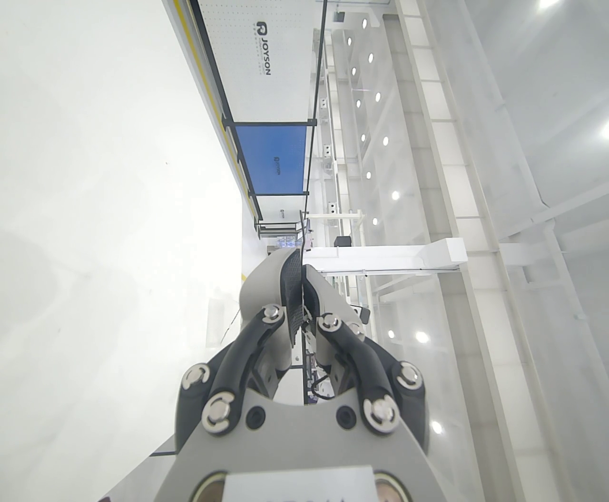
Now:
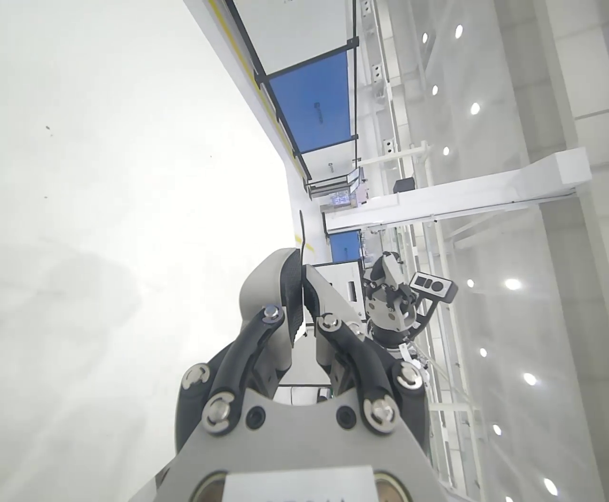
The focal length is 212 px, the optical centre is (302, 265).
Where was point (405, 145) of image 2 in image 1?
[345, 209]
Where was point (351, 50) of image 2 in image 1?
[310, 127]
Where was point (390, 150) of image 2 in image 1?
[333, 211]
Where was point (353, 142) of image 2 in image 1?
[304, 197]
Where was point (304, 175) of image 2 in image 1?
[255, 215]
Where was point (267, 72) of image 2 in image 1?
[235, 119]
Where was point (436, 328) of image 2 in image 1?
hidden
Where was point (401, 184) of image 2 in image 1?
[340, 240]
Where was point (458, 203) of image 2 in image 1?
[382, 264]
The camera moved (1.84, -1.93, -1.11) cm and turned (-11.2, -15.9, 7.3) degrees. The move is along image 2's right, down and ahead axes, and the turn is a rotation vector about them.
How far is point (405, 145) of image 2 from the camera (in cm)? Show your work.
In image 1: (345, 209)
Lens distortion: small
With the camera's turn undone = (345, 209) rotated by (11.2, 15.9, -7.3) degrees = (406, 142)
Shift in y = 142 - 145 = -3 px, too small to triangulate
Depth ~ 503.1 cm
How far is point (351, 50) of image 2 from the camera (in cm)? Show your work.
In image 1: (310, 127)
Lens distortion: small
With the camera's turn undone = (310, 127) rotated by (11.2, 15.9, -7.3) degrees = (353, 46)
Shift in y = 46 - 50 = -4 px, too small to triangulate
Depth ~ 196.6 cm
